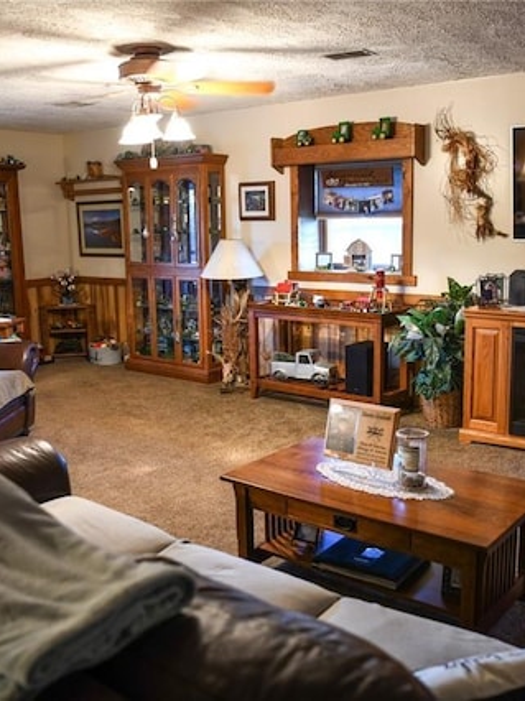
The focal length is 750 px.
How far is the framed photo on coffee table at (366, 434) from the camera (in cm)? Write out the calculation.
Opposite edges: (325, 427), (394, 439)
Real size ≈ 25.8 cm
Size in the image = sqrt((394 - 325)^2 + (439 - 427)^2) = 70 px
Depth = focal length * real size / size in the image = 750 * 25.8 / 70 = 276.4 cm
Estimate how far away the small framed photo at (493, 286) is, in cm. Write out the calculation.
Opposite edges: (491, 273), (491, 304)
Real size ≈ 19.4 cm
Size in the image = 304 - 273 = 31 px
Depth = focal length * real size / size in the image = 750 * 19.4 / 31 = 469.4 cm
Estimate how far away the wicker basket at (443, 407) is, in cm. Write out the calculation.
Opposite edges: (421, 410), (462, 410)
Real size ≈ 26.9 cm
Size in the image = 462 - 421 = 41 px
Depth = focal length * real size / size in the image = 750 * 26.9 / 41 = 492.1 cm
